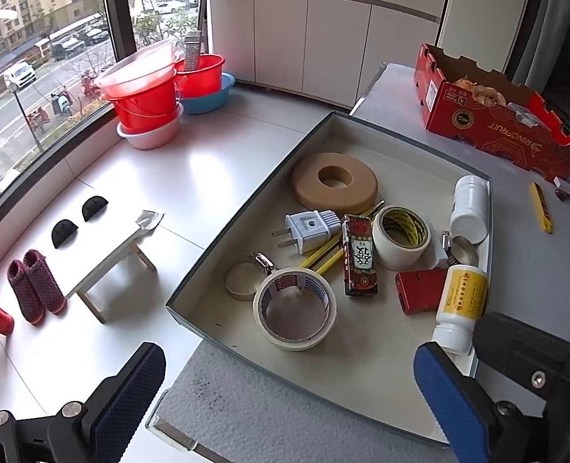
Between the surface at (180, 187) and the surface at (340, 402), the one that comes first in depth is the surface at (340, 402).
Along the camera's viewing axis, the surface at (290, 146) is 1.237 m out.
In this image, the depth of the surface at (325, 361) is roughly 0.190 m.
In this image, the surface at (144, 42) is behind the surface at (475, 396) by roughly 1.134 m.
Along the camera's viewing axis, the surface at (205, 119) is 1.387 m out.
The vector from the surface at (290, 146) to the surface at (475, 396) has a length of 1.244 m.
